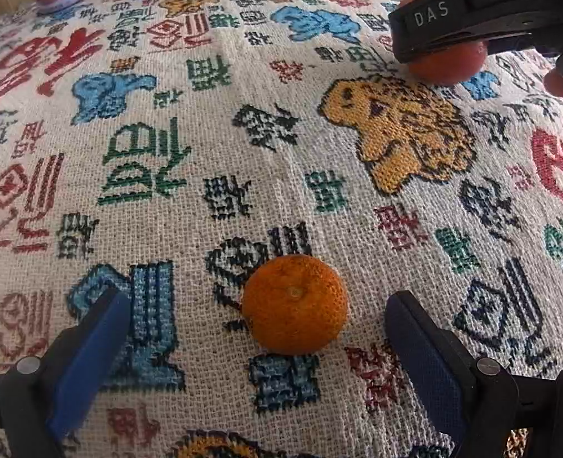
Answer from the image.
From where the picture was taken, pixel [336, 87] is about 190 mm away.
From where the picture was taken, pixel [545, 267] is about 130 mm away.
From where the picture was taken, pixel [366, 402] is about 101 mm away.
